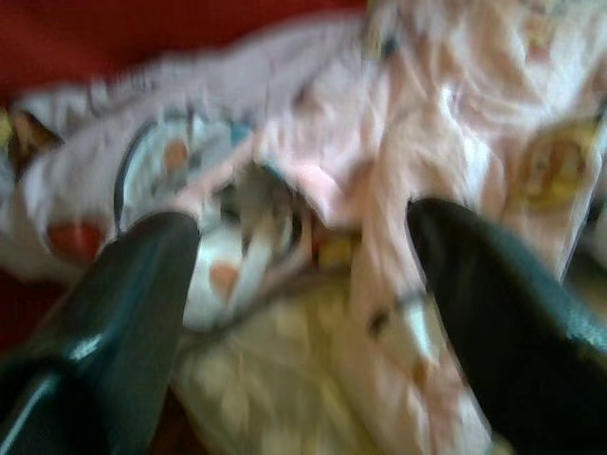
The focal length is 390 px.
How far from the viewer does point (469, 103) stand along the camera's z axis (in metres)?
0.349

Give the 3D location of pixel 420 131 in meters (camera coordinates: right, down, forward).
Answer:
(0.101, -0.079, 0.317)

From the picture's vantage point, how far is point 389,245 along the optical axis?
0.886ft

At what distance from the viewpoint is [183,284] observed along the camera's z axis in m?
0.090

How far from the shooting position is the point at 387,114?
47.0cm

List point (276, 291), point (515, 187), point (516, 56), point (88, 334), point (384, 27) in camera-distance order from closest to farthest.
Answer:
point (88, 334), point (515, 187), point (276, 291), point (516, 56), point (384, 27)

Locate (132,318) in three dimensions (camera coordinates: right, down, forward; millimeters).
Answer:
(-27, 15, 61)

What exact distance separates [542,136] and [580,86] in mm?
283

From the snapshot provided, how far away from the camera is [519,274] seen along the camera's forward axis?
0.207 ft

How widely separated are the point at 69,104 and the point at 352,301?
37.9 centimetres

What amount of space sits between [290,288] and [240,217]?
0.074 m

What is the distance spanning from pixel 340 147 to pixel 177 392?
30.4 centimetres

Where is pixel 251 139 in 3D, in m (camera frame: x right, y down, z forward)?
(-0.054, -0.094, 0.419)

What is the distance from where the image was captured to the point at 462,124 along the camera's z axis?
315 mm

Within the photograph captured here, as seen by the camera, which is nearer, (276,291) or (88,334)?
(88,334)

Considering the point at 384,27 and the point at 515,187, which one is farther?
the point at 384,27

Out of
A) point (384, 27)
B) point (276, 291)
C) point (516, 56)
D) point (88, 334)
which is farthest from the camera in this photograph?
point (384, 27)

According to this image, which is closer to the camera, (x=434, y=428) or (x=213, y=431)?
(x=434, y=428)

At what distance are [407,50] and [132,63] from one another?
1.272 feet

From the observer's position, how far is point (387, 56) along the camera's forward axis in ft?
1.854

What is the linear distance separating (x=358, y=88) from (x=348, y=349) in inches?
13.90

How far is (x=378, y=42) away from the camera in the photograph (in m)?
0.585

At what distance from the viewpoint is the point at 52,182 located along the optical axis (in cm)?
38.4
